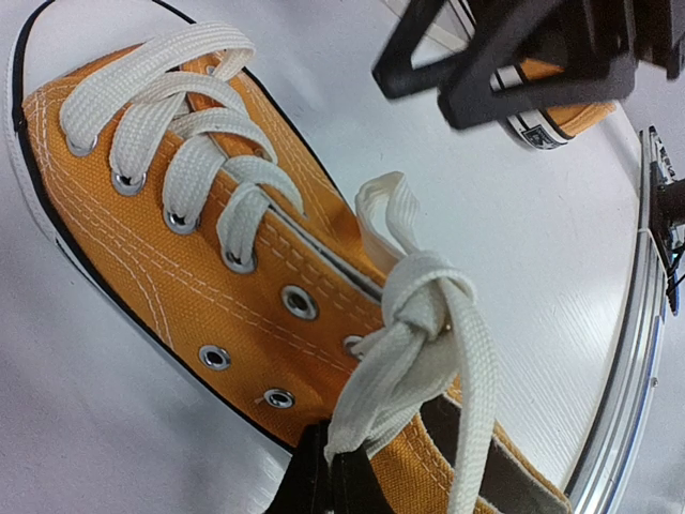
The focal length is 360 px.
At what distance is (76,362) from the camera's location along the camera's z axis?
95mm

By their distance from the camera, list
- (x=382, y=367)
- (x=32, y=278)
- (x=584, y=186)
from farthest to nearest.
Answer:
(x=584, y=186) > (x=32, y=278) > (x=382, y=367)

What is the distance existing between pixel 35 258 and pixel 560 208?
1.026 ft

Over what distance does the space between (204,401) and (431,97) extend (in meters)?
0.194

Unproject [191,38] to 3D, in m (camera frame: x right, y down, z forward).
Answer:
(-0.036, -0.053, 0.076)

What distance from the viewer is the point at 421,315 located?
6.7 centimetres

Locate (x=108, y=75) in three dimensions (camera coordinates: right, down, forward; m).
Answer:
(-0.051, -0.039, 0.065)

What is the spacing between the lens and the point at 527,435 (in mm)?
176

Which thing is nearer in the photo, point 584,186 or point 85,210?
point 85,210

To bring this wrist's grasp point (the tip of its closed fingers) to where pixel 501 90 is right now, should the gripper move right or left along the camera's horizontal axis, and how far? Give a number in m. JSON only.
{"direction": "right", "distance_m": 0.047}

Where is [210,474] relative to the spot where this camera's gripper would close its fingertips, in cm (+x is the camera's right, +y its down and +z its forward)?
(-4.3, 2.6, 1.2)

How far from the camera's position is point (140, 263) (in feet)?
0.255

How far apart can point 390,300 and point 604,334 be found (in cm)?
28.3

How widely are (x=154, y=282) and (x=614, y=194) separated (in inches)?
16.94

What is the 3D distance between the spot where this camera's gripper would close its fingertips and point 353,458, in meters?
0.023

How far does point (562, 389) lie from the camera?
7.85 inches

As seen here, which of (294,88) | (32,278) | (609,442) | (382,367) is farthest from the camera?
(609,442)

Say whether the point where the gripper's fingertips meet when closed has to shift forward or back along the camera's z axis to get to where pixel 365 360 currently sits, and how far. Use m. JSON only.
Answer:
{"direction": "back", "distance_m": 0.024}

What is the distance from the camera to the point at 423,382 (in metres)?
0.071

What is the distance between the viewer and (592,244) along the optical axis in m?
0.258

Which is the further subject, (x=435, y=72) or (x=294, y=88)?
(x=294, y=88)

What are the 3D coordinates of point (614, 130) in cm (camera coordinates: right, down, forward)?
(38.8, -16.6, 38.0)

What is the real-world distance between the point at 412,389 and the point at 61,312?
0.109 m

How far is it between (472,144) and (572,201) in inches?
4.88

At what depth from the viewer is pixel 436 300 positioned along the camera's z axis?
0.068 meters

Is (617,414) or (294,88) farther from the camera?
(617,414)

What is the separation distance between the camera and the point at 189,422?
0.107m
